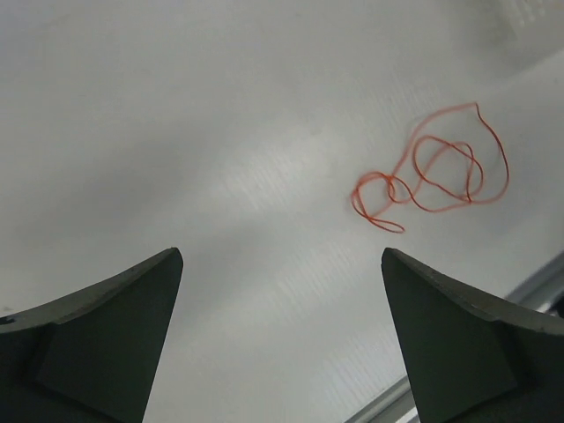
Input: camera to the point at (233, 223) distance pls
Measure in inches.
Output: 12.2 in
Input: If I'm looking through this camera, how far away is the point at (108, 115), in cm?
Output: 27.9 cm
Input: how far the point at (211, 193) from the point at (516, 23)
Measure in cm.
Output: 36.7 cm
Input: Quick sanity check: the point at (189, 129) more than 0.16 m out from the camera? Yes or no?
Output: yes
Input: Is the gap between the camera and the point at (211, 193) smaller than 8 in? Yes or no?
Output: no
